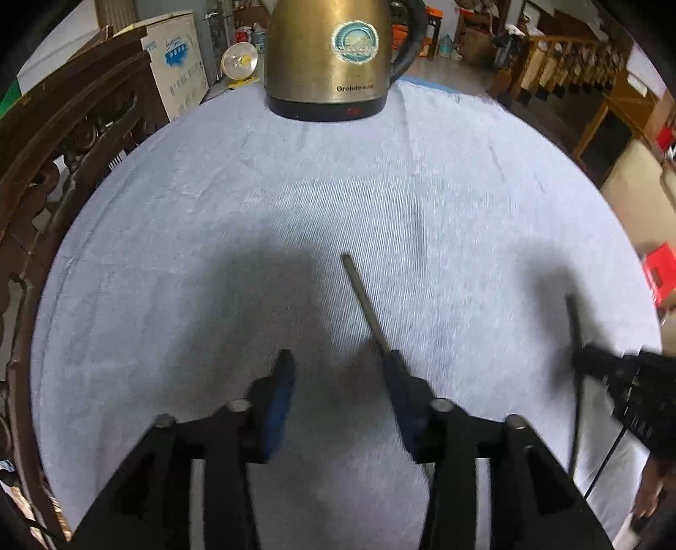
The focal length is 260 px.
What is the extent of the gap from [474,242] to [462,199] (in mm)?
47

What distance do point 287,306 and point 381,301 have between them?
5.8 centimetres

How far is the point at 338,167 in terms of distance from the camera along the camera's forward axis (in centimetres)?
21.1

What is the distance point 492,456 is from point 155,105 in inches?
29.60

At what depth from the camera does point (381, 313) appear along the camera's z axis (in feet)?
0.512

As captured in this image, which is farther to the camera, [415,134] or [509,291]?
[415,134]

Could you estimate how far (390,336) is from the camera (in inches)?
5.91

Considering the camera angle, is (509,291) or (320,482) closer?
(320,482)

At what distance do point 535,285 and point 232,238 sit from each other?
243mm

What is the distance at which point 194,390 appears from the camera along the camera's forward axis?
13.1 centimetres

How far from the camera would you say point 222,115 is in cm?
26.2

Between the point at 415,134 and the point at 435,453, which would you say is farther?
the point at 415,134

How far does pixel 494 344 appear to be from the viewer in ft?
0.489

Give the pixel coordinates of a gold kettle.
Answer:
(330, 55)

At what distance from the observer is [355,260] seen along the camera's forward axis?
17.1 cm

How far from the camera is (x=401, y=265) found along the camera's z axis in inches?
6.73

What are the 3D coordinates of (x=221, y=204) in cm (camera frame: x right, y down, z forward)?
(-9.5, -7.0, 19.0)

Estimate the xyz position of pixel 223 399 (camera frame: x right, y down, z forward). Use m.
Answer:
(-0.066, 0.063, 0.130)
